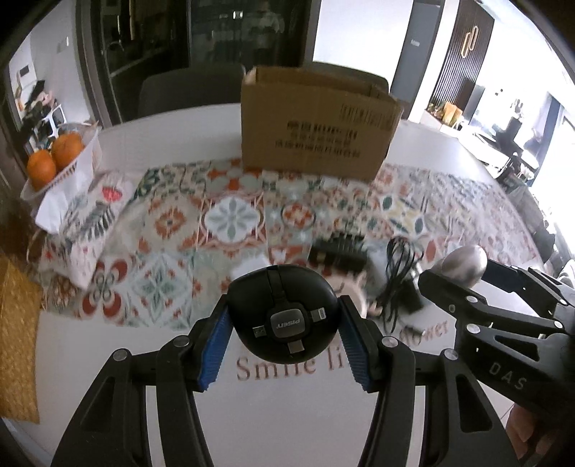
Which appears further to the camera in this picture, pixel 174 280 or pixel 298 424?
pixel 174 280

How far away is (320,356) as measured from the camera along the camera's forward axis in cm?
20.9

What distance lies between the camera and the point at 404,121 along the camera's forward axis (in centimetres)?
59.6

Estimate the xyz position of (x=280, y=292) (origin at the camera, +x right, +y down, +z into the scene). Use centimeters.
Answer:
(-0.2, 2.3, 10.2)

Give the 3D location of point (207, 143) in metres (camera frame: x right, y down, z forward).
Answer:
(-0.158, -0.207, 0.401)

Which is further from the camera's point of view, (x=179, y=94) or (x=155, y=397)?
(x=179, y=94)

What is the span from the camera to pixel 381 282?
0.248 meters

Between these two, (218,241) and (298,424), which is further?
(218,241)

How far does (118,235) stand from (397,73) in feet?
13.795

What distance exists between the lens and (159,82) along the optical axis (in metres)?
0.475

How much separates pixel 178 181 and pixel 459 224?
21.02 inches

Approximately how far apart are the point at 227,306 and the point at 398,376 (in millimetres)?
81

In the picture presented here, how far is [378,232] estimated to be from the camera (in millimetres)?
307

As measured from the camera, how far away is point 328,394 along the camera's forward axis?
7.35 inches

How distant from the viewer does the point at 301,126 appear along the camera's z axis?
282 millimetres

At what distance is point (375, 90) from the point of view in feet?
1.019

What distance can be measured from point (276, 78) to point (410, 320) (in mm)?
437

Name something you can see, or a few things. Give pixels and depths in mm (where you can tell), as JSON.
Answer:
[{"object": "table", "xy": [294, 413], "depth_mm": 174}, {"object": "cardboard box", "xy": [316, 125], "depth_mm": 279}, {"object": "round black cable hub", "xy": [284, 313]}]
